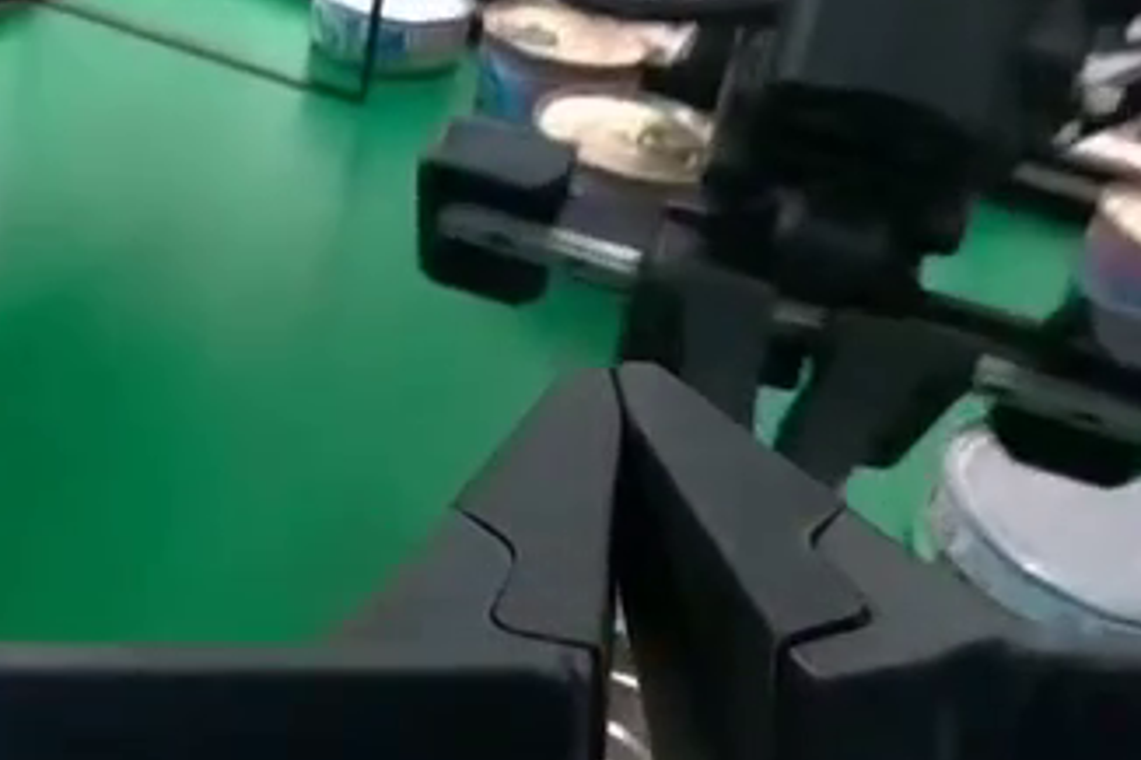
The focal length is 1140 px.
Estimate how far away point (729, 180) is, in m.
0.25
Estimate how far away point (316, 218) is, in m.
0.45
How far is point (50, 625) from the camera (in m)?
0.27
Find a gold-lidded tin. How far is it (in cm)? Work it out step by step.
Position in the image: (554, 50)
Endpoints: (479, 57), (640, 73)
Size in pixels = √((640 − 479)² + (73 − 57)²) = 162 px
Actual size ≈ 8.0 cm
Distance from the camera = focal length × actual size ÷ size in pixels = 1140 × 8.0 ÷ 162 = 56.3 cm
